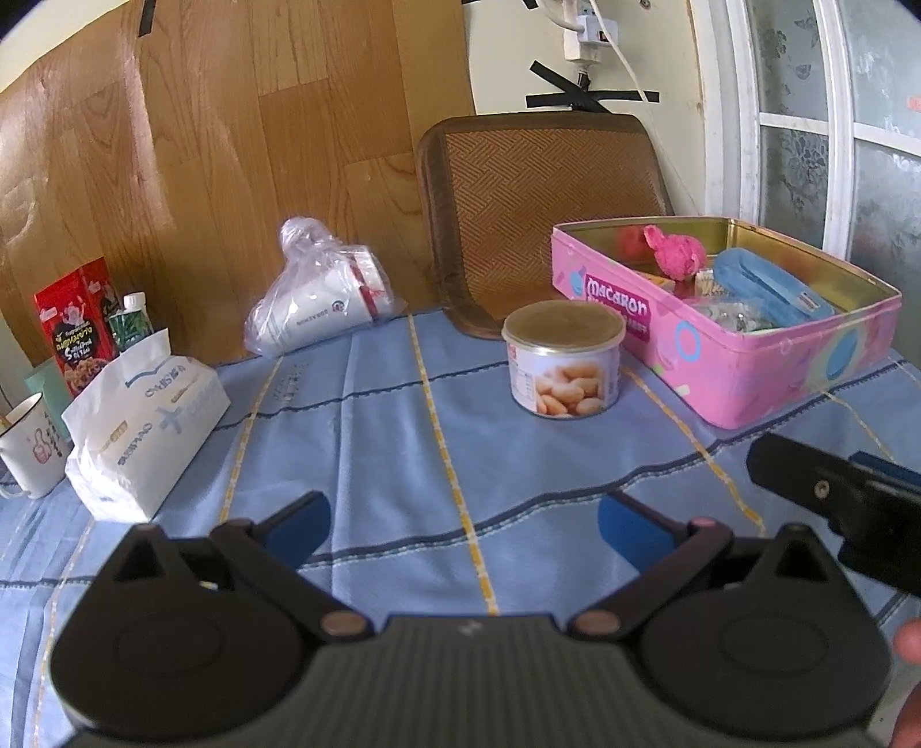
* **farther from camera (the round snack can vs the blue pouch):** The blue pouch
* **distance the blue pouch at (x=772, y=288) to the pink soft toy at (x=677, y=259):** 0.154 m
* **3D dist the tissue pack at (x=144, y=420) to the pink Macaron tin at (x=743, y=374):** 0.425 m
